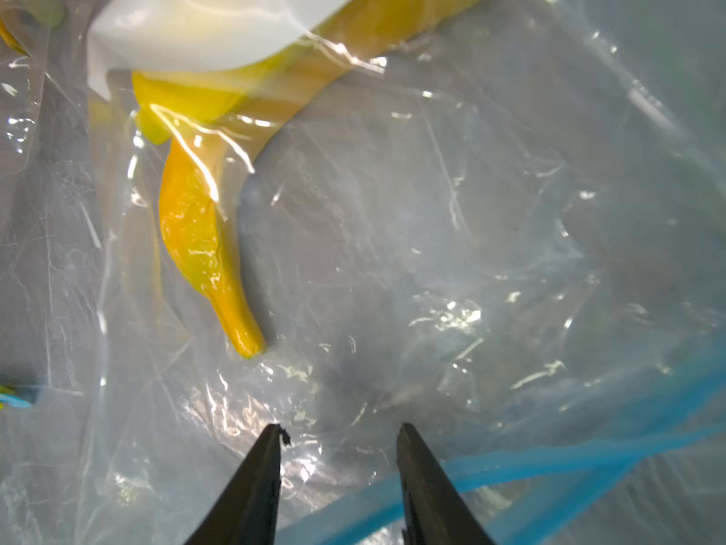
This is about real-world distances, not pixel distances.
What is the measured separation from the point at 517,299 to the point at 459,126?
68mm

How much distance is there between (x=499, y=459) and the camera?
11.6cm

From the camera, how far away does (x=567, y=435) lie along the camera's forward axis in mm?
114

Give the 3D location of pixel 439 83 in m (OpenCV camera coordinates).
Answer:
(0.032, -0.074, 0.130)

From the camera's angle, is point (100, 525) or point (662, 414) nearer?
point (662, 414)

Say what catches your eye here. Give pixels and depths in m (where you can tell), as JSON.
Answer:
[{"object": "blue zip strip", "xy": [526, 460], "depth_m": 0.115}, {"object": "white label", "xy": [205, 32]}, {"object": "yellow banana", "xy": [196, 226], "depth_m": 0.119}]

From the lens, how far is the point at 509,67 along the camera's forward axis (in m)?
0.13

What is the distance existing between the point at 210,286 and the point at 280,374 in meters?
0.05

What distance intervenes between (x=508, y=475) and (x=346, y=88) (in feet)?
0.52

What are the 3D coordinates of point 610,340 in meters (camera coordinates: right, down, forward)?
(0.087, 0.022, 0.115)

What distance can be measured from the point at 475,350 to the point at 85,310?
0.18 metres

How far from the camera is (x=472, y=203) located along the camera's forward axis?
12.5 cm

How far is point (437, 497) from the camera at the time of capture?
68mm

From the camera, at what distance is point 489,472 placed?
116mm

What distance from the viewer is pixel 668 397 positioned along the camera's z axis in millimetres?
112

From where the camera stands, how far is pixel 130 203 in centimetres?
14.4
